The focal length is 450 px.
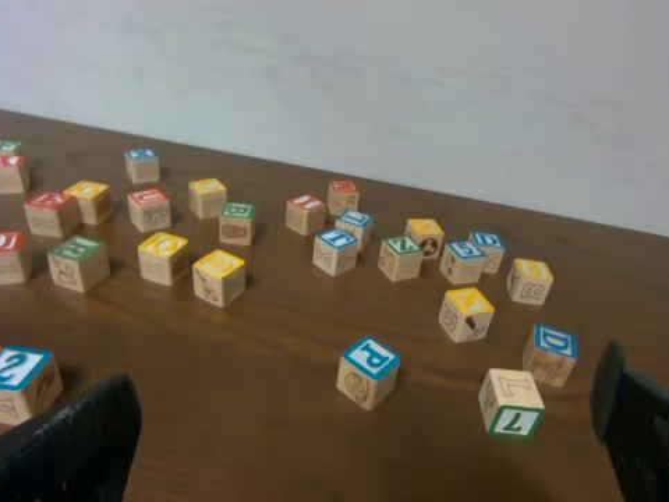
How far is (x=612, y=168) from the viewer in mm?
547

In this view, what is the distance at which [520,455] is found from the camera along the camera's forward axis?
27.9 centimetres

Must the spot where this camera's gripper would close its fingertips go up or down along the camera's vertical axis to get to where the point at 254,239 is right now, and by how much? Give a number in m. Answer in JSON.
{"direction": "up", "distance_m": 0.046}

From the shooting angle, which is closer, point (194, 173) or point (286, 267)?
point (286, 267)

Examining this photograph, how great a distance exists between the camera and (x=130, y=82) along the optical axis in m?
0.626

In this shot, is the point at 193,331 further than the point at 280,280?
No

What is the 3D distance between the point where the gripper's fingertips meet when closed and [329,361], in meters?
0.241

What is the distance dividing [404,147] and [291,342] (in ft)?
1.130

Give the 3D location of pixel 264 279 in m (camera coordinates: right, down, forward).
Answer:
(-0.061, 0.025, 0.405)

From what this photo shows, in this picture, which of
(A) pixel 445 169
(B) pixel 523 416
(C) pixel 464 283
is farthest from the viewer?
(A) pixel 445 169

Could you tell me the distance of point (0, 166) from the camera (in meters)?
0.468

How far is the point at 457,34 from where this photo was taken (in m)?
0.511

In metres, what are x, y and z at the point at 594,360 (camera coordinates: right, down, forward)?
(0.214, 0.090, 0.359)

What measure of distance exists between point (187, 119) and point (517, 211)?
468 millimetres

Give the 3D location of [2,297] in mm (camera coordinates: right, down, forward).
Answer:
(-250, 35, 354)

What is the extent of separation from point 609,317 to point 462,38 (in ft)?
1.128

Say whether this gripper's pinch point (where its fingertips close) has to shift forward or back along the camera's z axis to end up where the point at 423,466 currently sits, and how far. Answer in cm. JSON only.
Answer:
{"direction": "forward", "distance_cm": 17.3}

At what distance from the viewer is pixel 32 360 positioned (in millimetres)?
269

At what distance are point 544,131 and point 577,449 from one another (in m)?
0.392

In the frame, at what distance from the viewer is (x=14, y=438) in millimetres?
70

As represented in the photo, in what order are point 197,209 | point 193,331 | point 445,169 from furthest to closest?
1. point 445,169
2. point 197,209
3. point 193,331

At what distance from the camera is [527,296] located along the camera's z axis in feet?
1.350

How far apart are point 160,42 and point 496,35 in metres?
0.417

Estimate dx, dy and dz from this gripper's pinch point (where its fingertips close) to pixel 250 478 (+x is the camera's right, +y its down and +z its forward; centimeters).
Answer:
(-5.2, 9.1, 15.7)

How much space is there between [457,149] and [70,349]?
18.54 inches

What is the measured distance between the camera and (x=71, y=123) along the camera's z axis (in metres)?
0.676

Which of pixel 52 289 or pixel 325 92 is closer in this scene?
pixel 52 289
